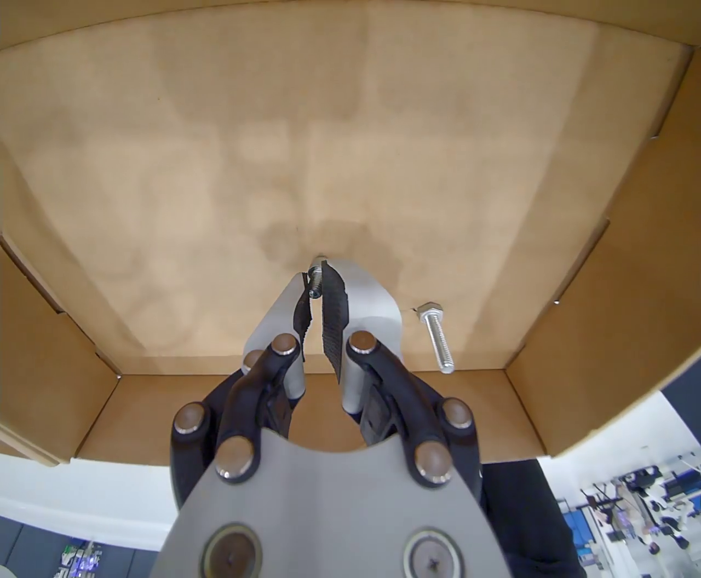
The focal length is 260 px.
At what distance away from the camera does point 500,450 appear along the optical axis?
158mm

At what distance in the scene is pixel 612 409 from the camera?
0.114 m

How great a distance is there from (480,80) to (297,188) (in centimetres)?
7.7

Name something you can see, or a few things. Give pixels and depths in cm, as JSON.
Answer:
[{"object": "loose bolt", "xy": [436, 336], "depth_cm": 14.1}]

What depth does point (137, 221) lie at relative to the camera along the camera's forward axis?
11.8 centimetres

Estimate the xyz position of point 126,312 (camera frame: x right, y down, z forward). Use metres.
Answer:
(-0.124, 0.019, 0.155)

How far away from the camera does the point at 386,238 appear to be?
125 millimetres

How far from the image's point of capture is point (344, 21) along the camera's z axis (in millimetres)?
75

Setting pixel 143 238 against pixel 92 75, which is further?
pixel 143 238

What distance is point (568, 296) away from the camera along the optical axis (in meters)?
0.141

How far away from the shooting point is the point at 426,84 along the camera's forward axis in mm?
85

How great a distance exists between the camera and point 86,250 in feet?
0.419

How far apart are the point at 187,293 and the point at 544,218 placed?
0.608 feet

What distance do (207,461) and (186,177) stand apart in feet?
0.329

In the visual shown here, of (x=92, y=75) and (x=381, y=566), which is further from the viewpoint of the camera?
(x=92, y=75)

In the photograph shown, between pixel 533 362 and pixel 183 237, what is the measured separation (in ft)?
0.725

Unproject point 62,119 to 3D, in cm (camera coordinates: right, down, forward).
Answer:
(-10.0, -6.0, 9.0)

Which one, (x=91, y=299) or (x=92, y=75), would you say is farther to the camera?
(x=91, y=299)
